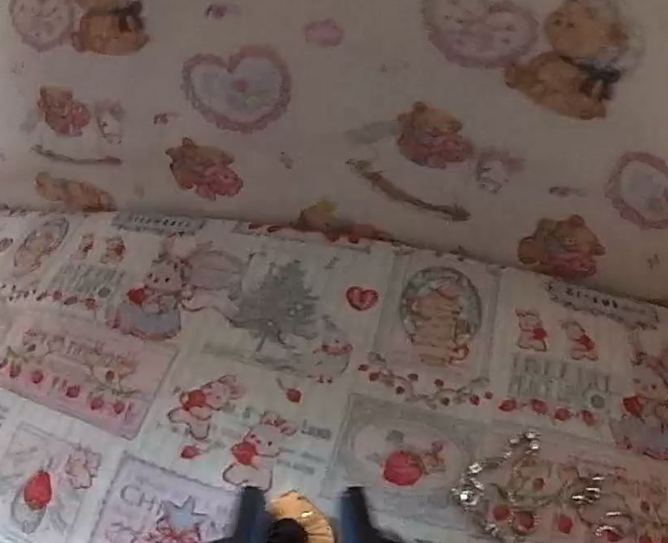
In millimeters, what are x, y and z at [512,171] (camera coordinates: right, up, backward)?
(53, 32, -143)

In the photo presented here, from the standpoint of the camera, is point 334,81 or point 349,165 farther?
point 349,165

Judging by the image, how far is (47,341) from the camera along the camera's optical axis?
0.528 feet

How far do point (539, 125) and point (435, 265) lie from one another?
6.3 centimetres

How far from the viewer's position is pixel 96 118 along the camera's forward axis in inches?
6.47

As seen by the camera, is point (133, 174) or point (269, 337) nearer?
point (269, 337)

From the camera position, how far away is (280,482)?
0.127 m

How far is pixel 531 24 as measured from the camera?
0.348 feet

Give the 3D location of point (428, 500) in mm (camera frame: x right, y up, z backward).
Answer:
(26, -60, -122)

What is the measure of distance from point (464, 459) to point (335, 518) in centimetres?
3.9

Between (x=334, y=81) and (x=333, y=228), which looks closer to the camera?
(x=334, y=81)

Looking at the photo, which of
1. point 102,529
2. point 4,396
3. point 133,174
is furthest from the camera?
point 133,174

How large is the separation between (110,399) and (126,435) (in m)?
0.015

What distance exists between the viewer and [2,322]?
17.0 cm

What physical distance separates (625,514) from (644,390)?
0.043m

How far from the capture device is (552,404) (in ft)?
0.448

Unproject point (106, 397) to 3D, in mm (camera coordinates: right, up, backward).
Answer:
(-73, -38, -146)

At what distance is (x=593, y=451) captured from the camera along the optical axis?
0.412ft

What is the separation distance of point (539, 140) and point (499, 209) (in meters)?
0.030

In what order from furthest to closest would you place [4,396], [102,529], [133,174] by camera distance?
1. [133,174]
2. [4,396]
3. [102,529]

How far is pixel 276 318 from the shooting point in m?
0.163

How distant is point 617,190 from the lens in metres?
0.133

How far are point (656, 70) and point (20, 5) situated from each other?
0.611 feet
